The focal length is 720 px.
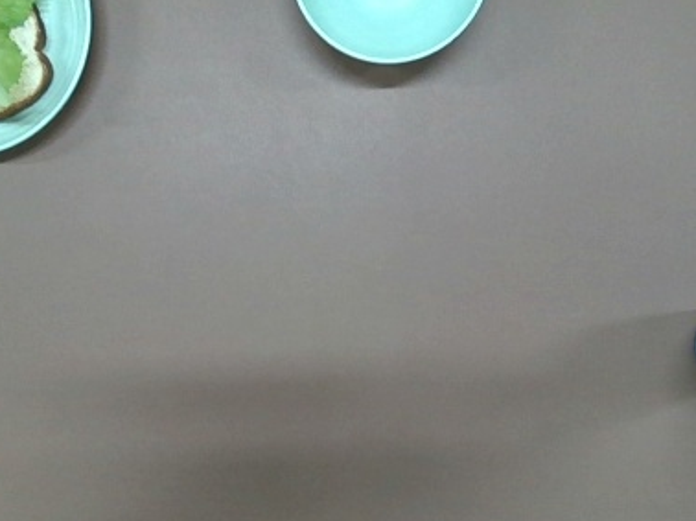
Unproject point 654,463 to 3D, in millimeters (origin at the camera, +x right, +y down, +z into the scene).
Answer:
(243, 161, 576)

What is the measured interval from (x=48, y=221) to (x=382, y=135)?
265 mm

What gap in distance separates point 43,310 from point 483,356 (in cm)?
34.6

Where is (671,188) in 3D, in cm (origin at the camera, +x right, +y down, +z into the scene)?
(24.7, -5.5, 56.3)

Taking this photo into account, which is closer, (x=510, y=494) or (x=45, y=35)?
(x=45, y=35)

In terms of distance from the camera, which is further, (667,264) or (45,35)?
(667,264)

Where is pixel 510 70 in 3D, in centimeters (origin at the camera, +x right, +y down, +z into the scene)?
(12.2, -14.3, 55.1)

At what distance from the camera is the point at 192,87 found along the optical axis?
53.9 cm

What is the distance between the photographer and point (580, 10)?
551mm

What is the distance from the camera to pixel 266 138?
0.54 metres

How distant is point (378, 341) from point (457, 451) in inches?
4.29

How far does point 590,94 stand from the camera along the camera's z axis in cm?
55.5

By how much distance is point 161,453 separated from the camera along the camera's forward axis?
0.56 metres

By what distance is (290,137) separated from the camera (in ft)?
1.79

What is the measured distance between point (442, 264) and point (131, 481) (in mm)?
300

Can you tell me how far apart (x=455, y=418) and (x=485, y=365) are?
0.05 m

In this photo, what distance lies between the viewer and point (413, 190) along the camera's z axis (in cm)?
55.2

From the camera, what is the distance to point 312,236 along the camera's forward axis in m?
0.55

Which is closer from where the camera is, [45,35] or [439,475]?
[45,35]

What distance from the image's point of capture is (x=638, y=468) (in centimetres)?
57.5

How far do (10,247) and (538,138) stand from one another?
415mm
